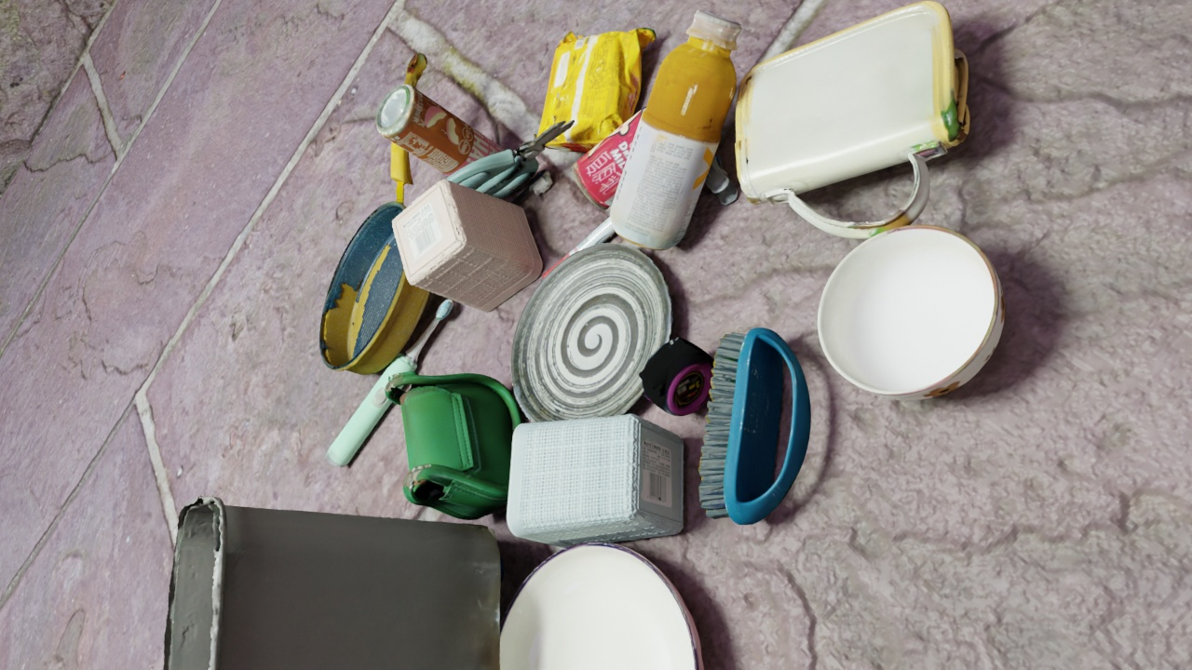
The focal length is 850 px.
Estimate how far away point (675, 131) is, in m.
0.665
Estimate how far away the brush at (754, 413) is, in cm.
60.7
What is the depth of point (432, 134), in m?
0.859
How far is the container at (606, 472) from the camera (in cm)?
66.1
